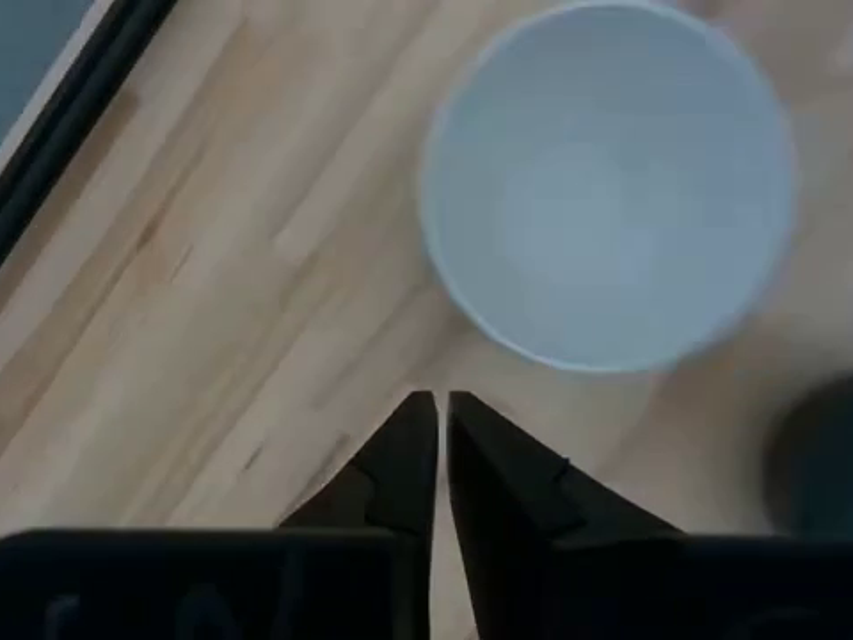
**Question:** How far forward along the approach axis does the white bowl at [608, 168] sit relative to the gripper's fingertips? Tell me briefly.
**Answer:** 17.0 cm or so.

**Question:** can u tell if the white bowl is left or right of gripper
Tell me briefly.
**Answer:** Should be right.

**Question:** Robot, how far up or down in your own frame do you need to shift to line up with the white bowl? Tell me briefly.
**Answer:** A correction of 3.4 cm up.

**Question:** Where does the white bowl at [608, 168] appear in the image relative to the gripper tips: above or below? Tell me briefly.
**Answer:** The white bowl at [608, 168] appears above the gripper tips in the image.

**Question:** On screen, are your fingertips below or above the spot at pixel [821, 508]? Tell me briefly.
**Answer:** The fingertips appear above the spot at pixel [821, 508] in the picture.

